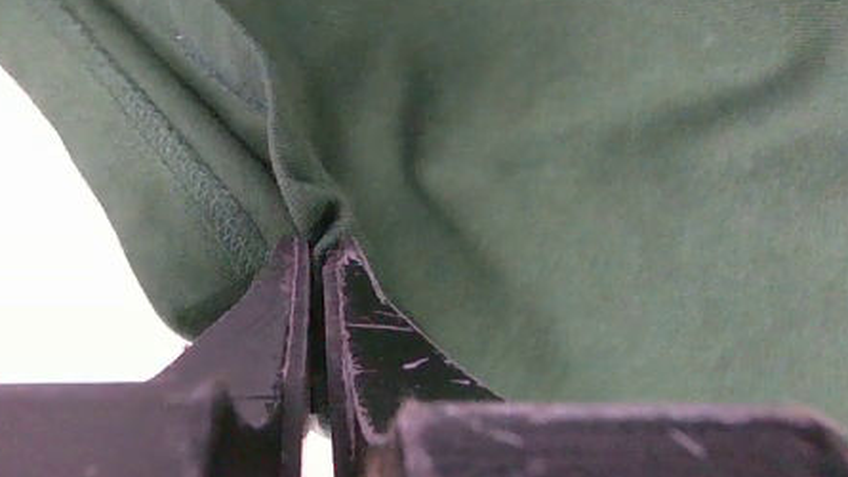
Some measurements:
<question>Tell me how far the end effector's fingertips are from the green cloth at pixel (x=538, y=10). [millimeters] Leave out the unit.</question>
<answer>65</answer>
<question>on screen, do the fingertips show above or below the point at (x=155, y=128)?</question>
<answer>below</answer>
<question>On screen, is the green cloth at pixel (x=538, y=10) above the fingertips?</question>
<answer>yes</answer>
